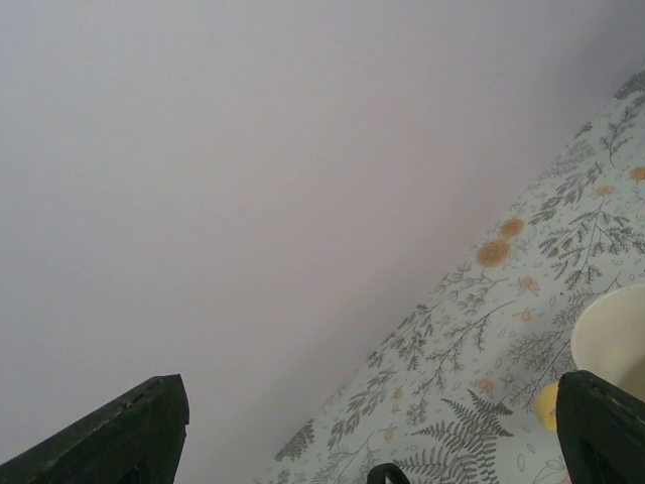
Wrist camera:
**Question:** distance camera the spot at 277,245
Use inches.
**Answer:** The depth is 16.8 inches.

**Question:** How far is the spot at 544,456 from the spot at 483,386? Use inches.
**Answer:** Looks like 3.2 inches.

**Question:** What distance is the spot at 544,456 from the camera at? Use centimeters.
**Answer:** Around 31.7 centimeters.

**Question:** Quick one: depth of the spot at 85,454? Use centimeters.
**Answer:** The camera is 6.7 centimeters from the spot at 85,454.

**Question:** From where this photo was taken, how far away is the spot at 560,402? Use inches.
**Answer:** 3.5 inches.

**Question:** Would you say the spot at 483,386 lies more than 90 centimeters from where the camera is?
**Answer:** No

